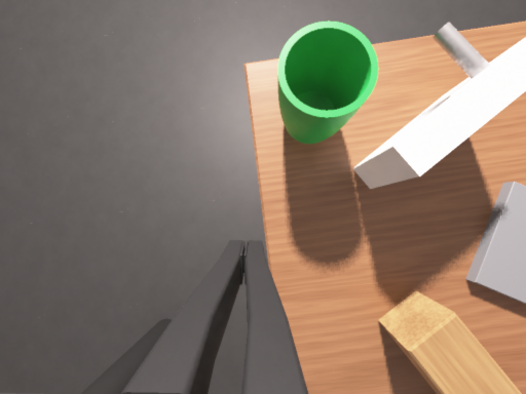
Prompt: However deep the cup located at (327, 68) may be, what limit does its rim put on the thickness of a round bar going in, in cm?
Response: 5 cm

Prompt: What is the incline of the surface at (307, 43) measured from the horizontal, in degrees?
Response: 90°

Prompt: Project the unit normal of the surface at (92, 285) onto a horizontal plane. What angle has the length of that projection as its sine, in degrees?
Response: 0°

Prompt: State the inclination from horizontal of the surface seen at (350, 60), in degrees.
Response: 89°

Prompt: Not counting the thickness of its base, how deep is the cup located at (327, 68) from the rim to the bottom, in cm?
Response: 7 cm

